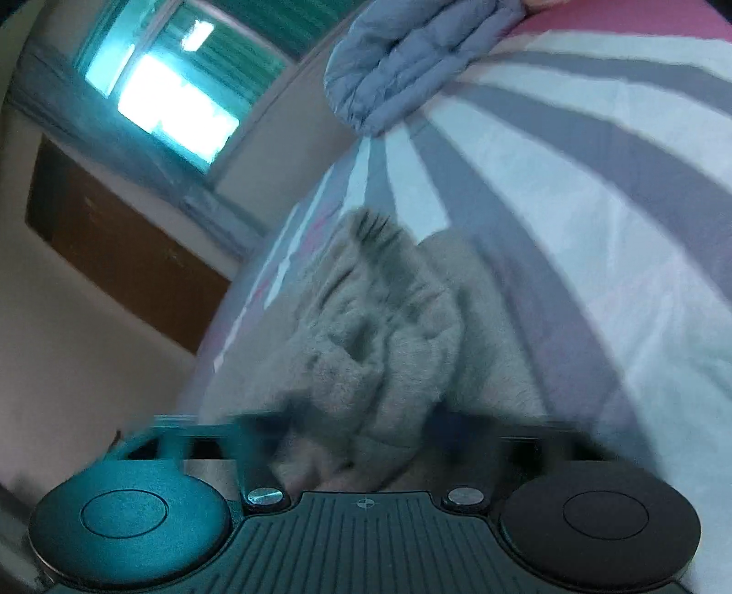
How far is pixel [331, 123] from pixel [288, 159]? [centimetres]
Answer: 28.5 cm
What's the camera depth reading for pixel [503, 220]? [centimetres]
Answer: 22.8 cm
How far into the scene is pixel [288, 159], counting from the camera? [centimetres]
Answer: 155.6 cm
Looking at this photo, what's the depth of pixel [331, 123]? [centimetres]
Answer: 144.7 cm
